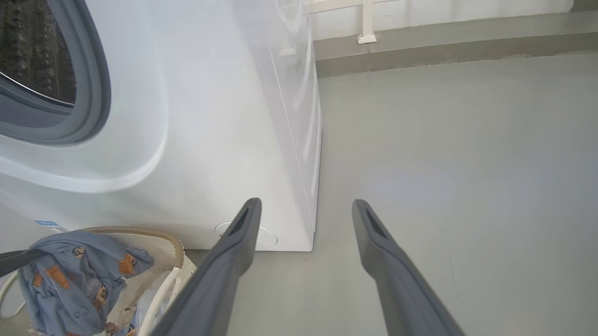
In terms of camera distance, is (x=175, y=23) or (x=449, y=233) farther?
(x=449, y=233)

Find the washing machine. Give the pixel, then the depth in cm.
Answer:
[210, 117], 21.1 cm

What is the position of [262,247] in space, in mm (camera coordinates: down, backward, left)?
(142, -407, 65)

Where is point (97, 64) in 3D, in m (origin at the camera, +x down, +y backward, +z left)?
(-0.096, -0.200, 0.186)

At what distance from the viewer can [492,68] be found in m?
0.733

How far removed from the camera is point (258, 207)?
87 mm

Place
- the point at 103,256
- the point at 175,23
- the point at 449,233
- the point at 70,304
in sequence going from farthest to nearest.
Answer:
the point at 449,233 > the point at 103,256 > the point at 70,304 > the point at 175,23

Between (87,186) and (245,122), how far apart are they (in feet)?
1.003

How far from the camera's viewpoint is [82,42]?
185 mm

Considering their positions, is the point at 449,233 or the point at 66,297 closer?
the point at 66,297

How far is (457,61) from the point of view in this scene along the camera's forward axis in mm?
789

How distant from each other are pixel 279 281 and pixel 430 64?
87.0 cm

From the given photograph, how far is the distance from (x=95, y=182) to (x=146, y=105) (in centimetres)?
20.2

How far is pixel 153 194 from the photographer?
1.028ft

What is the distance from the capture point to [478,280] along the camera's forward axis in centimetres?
34.6

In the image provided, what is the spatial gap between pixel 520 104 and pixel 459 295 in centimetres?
57.6

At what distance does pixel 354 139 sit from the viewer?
622 millimetres

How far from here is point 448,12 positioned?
848 mm
